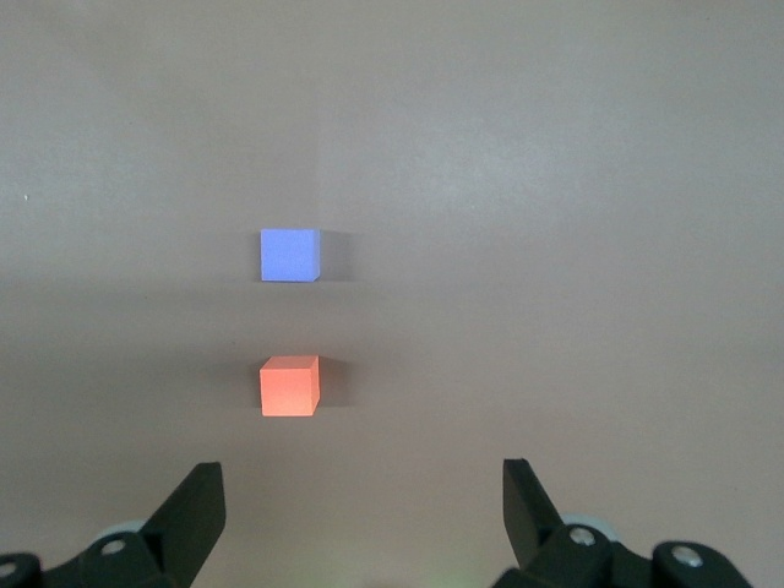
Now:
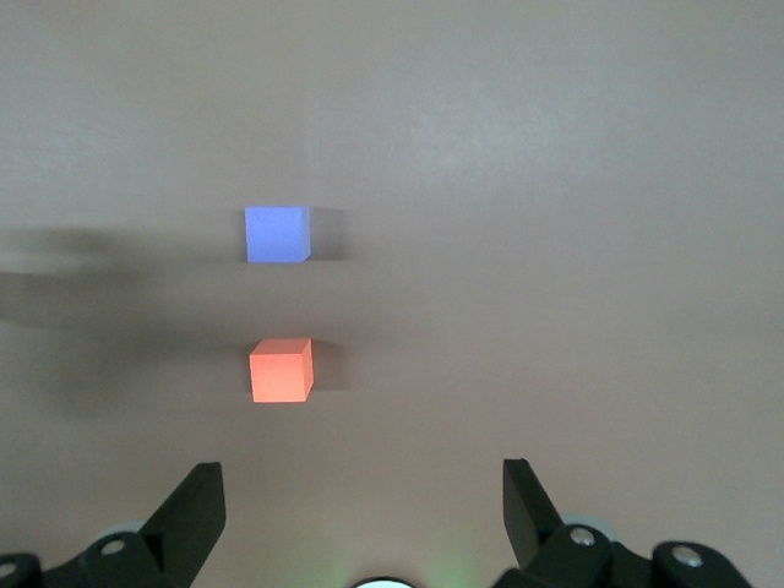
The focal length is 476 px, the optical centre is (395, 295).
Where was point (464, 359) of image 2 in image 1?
[465, 377]
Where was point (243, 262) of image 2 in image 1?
[256, 281]
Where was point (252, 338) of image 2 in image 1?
[263, 355]
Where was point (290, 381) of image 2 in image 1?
[298, 396]
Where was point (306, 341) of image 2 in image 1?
[314, 358]
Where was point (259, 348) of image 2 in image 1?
[269, 363]
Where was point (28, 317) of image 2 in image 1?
[47, 333]
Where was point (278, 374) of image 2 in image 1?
[287, 388]
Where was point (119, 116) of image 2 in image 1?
[145, 145]
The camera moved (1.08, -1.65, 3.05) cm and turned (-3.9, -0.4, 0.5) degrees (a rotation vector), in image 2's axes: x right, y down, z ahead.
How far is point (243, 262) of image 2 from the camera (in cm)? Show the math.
In image 1: (256, 281)
Lens distortion: small
With the camera's turn undone = (256, 281) rotated by (3.9, 0.4, -0.5) degrees = (259, 250)
Shift in x = 259 - 243 = 16 px
Pixels from centre = 259 - 395 = -136 px
Depth = (focal length * move right - pixels from centre * move ahead) / shift = (476 * 1.08 - (-136) * 3.05) / 16 = (514.08 - (-414.8)) / 16 = 928.88 / 16 = 58.1 cm
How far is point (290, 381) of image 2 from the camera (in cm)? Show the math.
In image 1: (298, 396)
Lens distortion: small
With the camera's turn undone = (298, 396) rotated by (3.9, 0.4, -0.5) degrees = (303, 363)
Shift in y = 363 - 381 = -18 px
Pixels from centre = 363 - 295 = 68 px
Depth = (focal length * move down - pixels from centre * move ahead) / shift = (476 * (-1.65) - 68 * 3.05) / (-18) = (-785.4 - 207.4) / (-18) = -992.8 / (-18) = 55.2 cm
